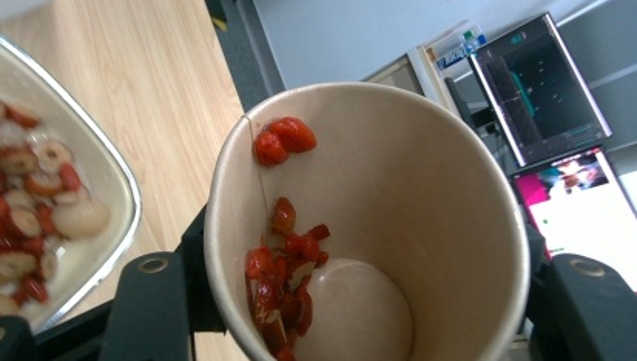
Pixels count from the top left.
The camera sees pixel (175, 242) at a depth of 33.2 cm.
As far as I can tell, the cup at (375, 227) is 14.4 cm from the camera.
For pixel (494, 249) versus pixel (605, 239), the deeper object is pixel (605, 239).
The camera sees pixel (409, 54) at a depth of 138.0 cm.
The range from the camera to pixel (569, 155) is 154.4 cm.
